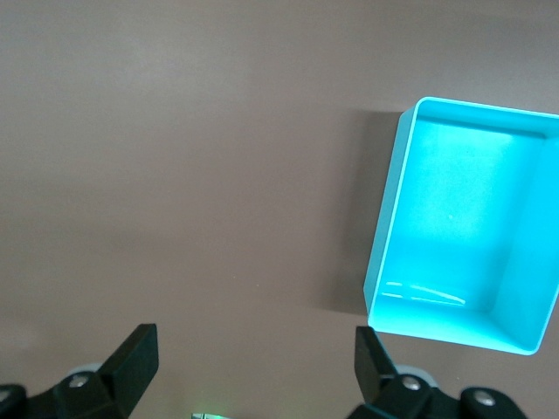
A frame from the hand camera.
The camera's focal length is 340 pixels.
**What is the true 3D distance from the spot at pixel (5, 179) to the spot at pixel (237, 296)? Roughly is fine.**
approx. 443 millimeters

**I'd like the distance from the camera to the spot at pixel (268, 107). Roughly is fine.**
approx. 521 millimeters

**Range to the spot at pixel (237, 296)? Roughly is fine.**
approx. 591 millimeters

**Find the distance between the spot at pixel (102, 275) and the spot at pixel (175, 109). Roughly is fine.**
approx. 322 millimeters

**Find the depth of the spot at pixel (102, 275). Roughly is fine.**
approx. 598 millimeters

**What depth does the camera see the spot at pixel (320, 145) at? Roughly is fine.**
approx. 528 millimeters

